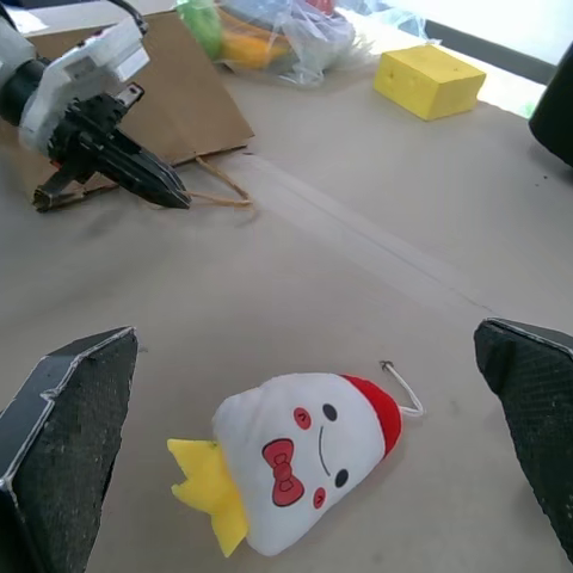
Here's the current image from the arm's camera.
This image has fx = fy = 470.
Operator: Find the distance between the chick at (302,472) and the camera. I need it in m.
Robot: around 0.204 m
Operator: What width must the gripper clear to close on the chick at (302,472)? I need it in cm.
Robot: around 6.7 cm
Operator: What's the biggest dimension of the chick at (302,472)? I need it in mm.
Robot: around 103 mm
